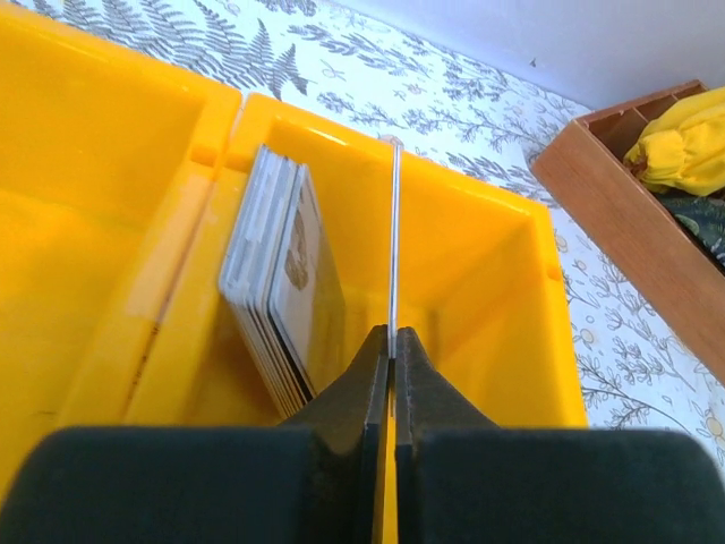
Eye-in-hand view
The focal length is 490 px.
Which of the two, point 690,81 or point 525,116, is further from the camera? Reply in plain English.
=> The farther one is point 690,81.
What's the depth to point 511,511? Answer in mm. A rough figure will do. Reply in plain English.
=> Roughly 29 mm.
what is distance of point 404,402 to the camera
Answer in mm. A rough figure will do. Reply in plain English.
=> Point 404,402 sits about 88 mm away.
